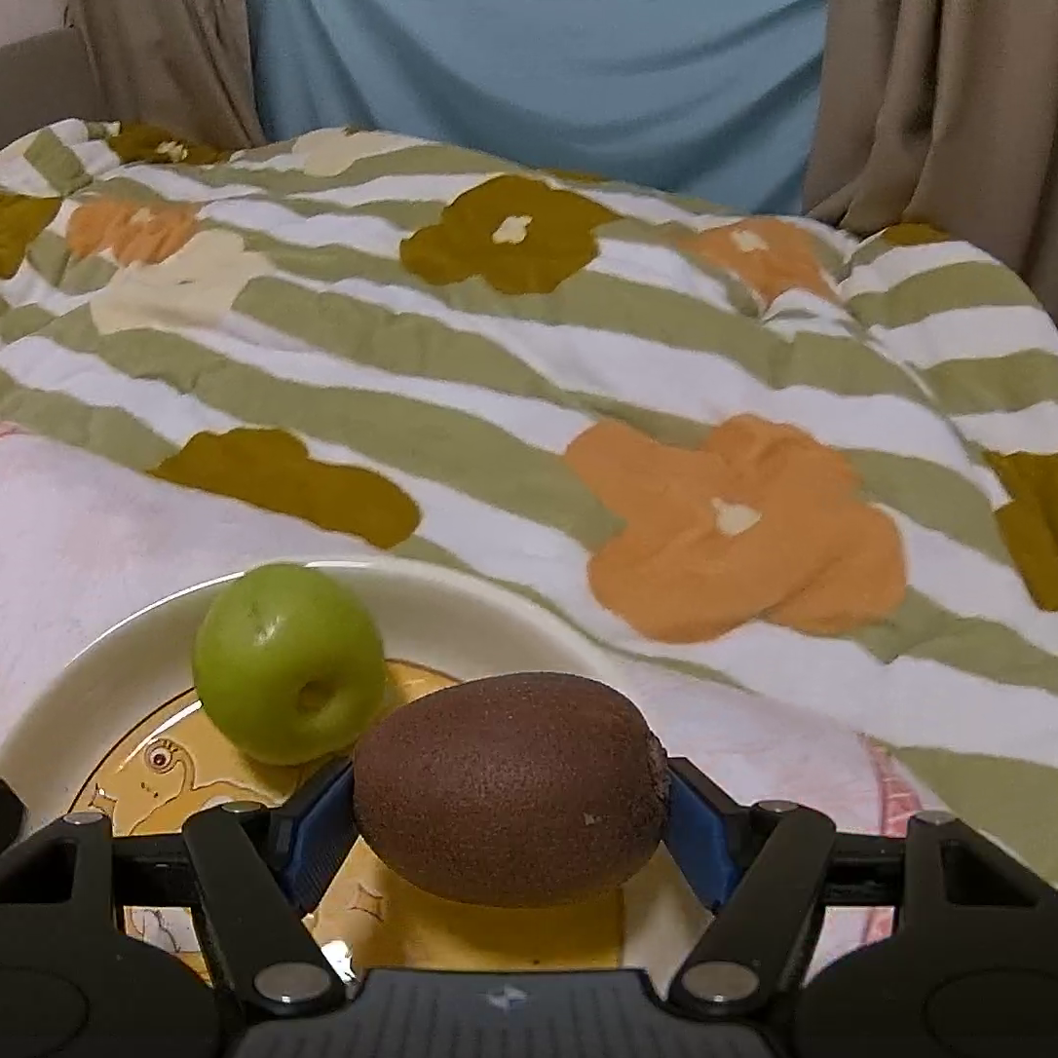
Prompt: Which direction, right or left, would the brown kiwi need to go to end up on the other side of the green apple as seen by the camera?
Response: left

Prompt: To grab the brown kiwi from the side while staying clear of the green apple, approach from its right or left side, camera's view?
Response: right

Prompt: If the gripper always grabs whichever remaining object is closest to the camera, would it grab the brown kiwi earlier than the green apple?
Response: yes

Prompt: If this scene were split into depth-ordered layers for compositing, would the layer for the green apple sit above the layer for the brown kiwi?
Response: no

